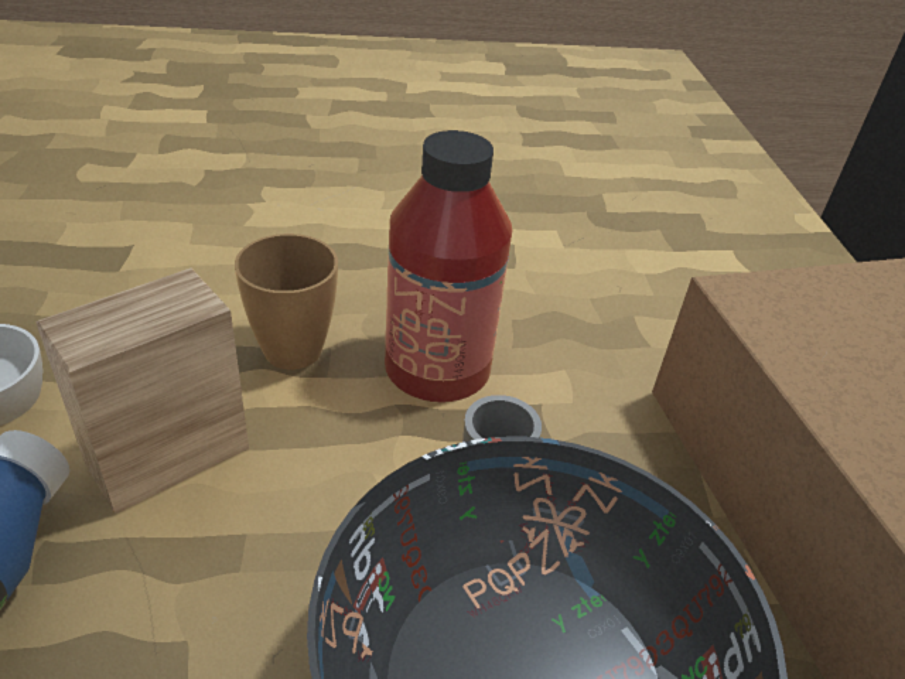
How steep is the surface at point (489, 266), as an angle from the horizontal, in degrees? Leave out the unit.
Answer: 90
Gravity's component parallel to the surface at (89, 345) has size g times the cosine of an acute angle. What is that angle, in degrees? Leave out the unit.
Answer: 90
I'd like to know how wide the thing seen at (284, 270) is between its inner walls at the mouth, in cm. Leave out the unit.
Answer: 4.5
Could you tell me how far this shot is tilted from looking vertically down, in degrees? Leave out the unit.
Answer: 49
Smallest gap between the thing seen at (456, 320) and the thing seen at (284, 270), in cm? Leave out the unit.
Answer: 2.4
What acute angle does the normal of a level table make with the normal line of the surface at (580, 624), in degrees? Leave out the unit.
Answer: 0
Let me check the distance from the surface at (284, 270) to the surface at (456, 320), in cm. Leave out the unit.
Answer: 10.2
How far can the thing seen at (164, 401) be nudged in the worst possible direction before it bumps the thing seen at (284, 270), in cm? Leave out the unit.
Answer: 2.9
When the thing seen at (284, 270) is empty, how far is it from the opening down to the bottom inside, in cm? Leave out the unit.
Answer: 5.4
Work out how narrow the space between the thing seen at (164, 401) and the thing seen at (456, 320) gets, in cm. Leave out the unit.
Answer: 8.0
